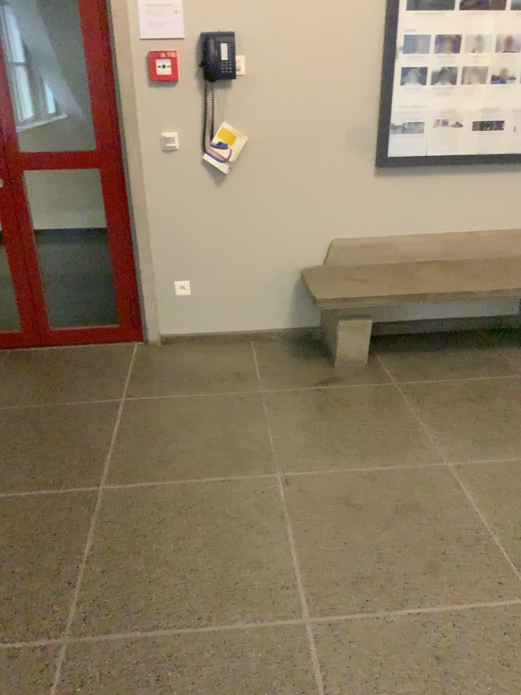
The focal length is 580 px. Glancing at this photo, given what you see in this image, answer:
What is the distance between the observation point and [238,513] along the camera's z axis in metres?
2.10

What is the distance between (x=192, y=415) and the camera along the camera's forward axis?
2.72 m

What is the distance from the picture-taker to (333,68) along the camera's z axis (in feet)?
9.58

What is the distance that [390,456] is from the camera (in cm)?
240

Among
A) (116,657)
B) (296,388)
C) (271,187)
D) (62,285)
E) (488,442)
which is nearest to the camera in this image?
(116,657)

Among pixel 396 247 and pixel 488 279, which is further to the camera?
pixel 396 247

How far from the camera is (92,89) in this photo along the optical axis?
292cm

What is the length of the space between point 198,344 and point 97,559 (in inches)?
66.1

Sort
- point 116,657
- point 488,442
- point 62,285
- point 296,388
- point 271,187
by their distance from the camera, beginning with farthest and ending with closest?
point 62,285
point 271,187
point 296,388
point 488,442
point 116,657

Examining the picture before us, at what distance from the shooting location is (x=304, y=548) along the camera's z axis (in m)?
1.93

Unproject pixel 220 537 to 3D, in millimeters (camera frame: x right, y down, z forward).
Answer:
(-136, 677, 1981)

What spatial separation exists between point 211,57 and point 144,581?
2.34 metres

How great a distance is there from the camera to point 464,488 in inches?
86.0

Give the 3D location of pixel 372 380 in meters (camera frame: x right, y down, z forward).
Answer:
(0.58, 0.21, 3.01)

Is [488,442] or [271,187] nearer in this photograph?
[488,442]

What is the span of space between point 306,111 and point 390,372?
56.4 inches

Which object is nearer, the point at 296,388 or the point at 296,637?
the point at 296,637

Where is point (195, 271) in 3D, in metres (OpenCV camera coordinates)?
(-0.37, -0.39, 3.31)

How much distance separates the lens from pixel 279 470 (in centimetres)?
233

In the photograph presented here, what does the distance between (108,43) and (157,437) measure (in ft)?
6.24

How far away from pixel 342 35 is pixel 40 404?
2.35 meters

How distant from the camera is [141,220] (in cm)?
314

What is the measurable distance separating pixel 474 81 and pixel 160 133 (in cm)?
165
